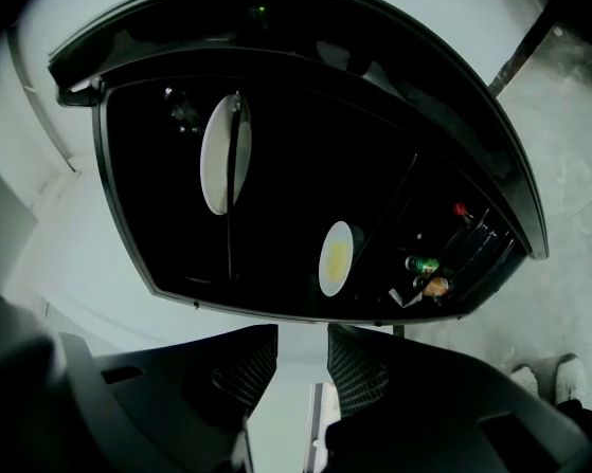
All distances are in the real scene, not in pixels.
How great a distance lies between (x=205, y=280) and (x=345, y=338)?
0.30 m

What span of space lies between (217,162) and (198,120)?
0.222 ft

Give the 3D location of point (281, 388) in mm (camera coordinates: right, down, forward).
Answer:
(-75, 691, 546)

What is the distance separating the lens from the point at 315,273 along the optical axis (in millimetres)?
389

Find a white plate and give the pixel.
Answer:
[226, 152]

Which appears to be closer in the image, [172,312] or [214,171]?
[214,171]

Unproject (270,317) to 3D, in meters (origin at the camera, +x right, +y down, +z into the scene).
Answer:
(-0.052, 0.162, 0.293)

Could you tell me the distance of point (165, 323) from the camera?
1.707 ft

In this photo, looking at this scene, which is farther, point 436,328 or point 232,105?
point 436,328

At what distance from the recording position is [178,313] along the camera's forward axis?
0.56 m

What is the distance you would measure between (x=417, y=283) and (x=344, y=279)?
1.043 ft

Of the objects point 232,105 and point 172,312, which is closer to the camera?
point 232,105

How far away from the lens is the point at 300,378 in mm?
539

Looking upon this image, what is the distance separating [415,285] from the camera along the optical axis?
1.291ft

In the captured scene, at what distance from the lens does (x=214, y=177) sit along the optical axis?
15.8 cm

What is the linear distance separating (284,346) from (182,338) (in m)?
0.44

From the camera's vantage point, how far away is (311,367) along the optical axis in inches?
22.39

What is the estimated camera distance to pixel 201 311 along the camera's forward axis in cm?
58.5
